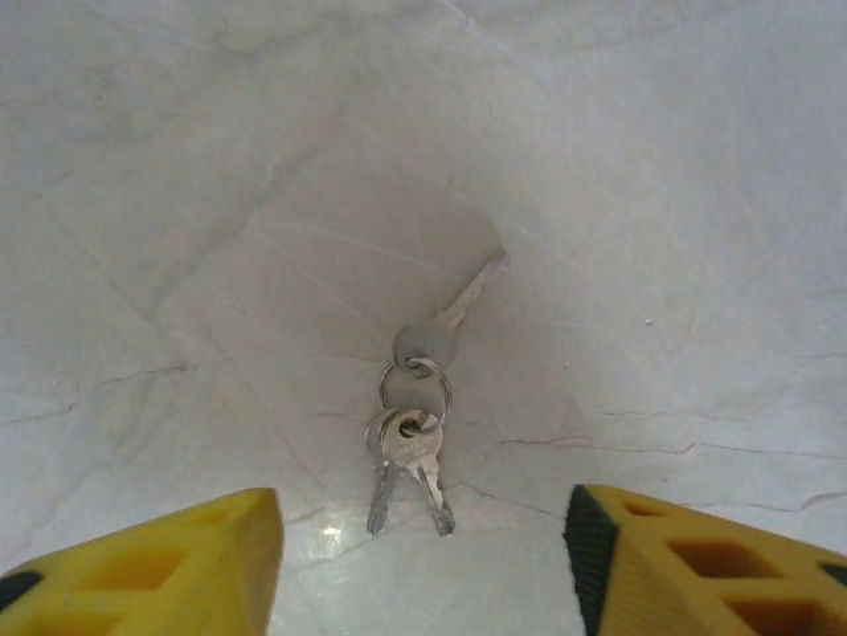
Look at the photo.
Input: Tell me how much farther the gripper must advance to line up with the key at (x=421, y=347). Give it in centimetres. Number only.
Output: 5.1
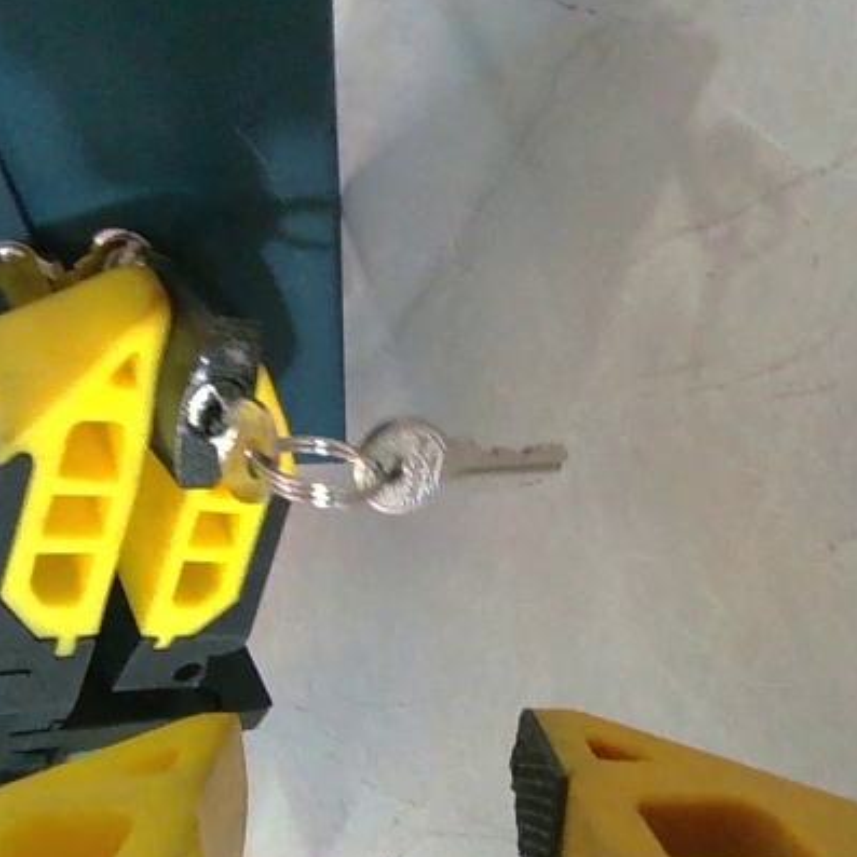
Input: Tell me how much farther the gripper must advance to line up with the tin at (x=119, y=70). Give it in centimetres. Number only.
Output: 8.0
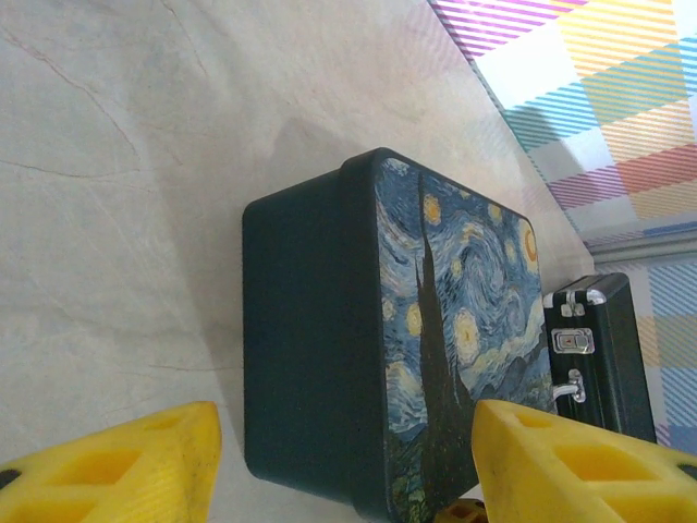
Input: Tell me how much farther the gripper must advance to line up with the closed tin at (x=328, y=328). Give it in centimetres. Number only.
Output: 5.6
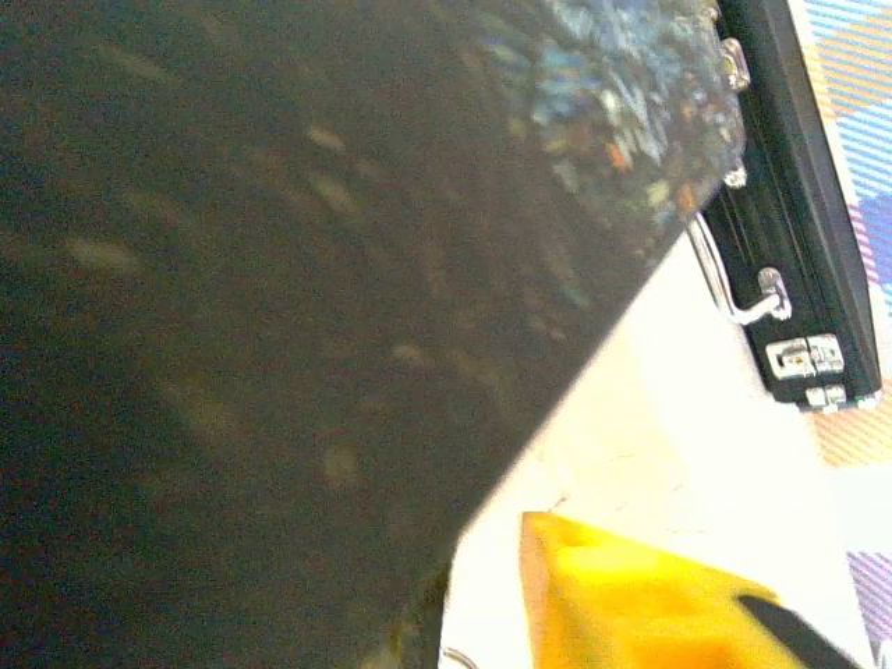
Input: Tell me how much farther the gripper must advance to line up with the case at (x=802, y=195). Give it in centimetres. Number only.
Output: 25.9
